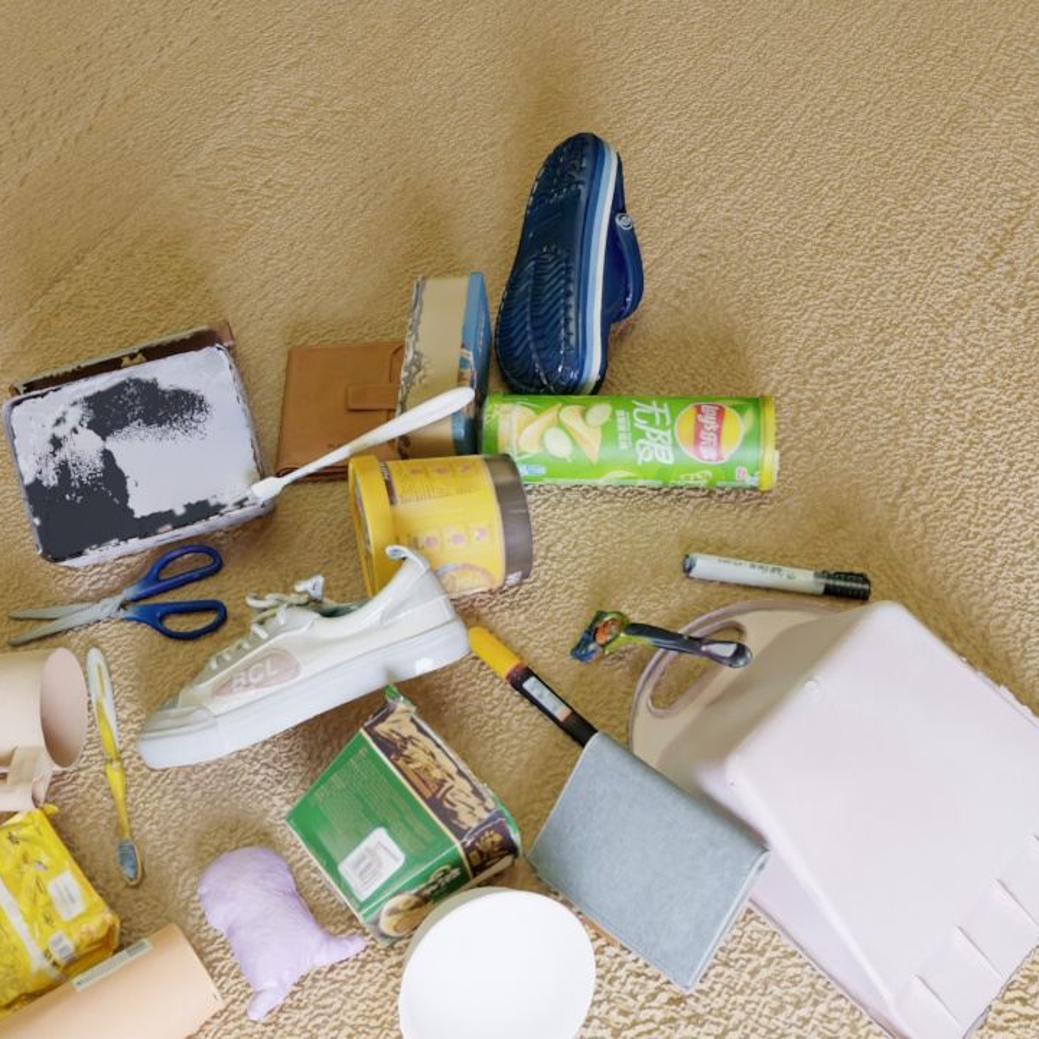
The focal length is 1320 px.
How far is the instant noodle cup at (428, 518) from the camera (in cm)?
94.3
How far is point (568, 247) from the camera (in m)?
1.04
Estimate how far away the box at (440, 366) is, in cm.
104.0
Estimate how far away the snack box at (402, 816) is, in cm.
80.9
